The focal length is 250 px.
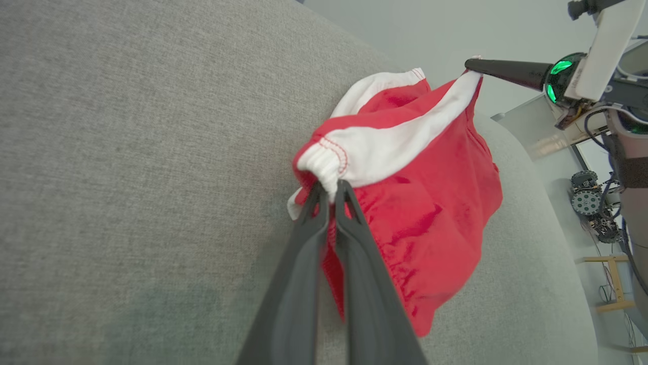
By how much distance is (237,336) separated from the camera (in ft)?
0.378

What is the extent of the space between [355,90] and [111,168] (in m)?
0.176

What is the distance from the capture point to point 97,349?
0.089 metres

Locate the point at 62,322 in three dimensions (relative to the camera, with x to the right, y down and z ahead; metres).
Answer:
(-0.099, 0.056, 0.087)

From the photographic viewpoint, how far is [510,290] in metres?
0.257

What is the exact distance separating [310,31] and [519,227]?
0.362 meters

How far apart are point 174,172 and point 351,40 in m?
0.248

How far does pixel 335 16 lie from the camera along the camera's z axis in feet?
1.947

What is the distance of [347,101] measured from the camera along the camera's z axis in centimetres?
20.3

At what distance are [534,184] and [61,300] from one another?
628 millimetres

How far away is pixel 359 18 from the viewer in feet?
1.979

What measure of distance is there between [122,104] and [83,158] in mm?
34

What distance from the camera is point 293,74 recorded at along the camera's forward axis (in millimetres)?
198

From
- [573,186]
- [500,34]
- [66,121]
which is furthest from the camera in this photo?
[573,186]

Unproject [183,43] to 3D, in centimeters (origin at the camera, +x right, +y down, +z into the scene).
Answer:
(-9.0, -8.3, 15.5)

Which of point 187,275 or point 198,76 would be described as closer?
point 187,275

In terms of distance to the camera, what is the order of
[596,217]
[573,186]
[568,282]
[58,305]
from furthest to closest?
1. [573,186]
2. [596,217]
3. [568,282]
4. [58,305]

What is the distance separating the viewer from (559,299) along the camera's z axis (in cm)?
33.4

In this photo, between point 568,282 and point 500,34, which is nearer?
point 568,282

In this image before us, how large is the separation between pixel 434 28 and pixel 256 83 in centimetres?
65.9

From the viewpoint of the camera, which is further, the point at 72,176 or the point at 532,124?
the point at 532,124

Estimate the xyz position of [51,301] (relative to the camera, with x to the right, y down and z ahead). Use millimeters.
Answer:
(-103, 48, 87)

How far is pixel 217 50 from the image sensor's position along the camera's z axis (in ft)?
0.548
